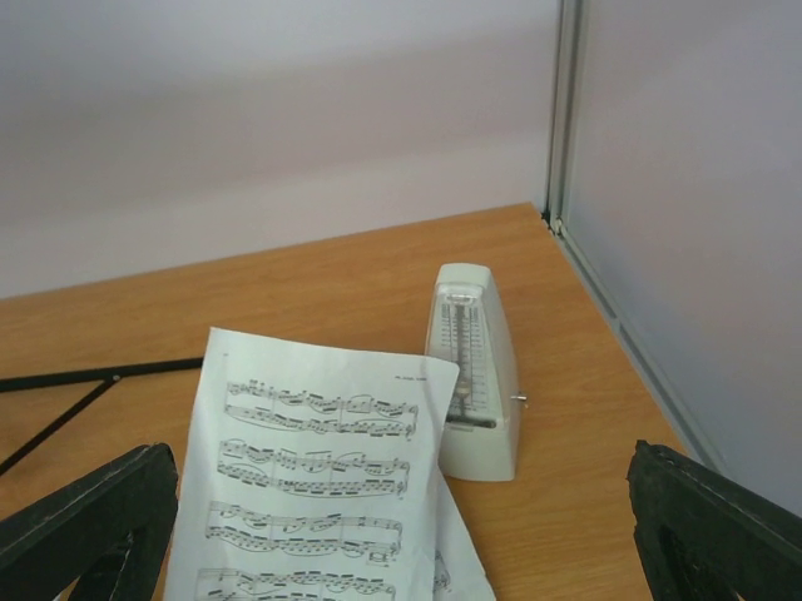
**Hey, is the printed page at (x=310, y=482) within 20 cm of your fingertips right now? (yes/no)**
no

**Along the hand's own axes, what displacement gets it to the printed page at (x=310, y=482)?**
6.8 cm left; 21.5 cm down; 20.0 cm forward

